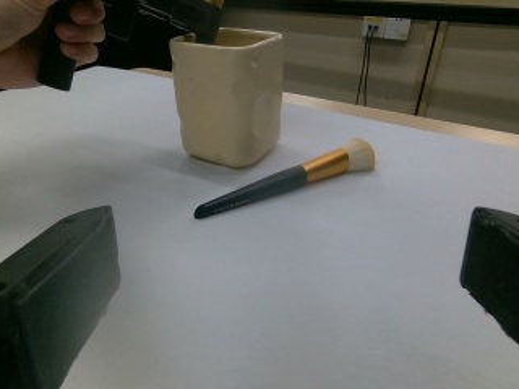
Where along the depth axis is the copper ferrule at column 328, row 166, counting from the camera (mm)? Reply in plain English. The distance between the lens and the copper ferrule at column 328, row 166 is 307 millimeters.
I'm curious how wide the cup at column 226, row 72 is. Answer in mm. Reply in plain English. The real width of the cup at column 226, row 72 is roughly 97 millimeters.
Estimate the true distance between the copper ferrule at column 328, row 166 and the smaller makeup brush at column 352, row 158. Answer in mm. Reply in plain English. Measured in 3D, the distance from the copper ferrule at column 328, row 166 to the smaller makeup brush at column 352, row 158 is 26 millimeters.
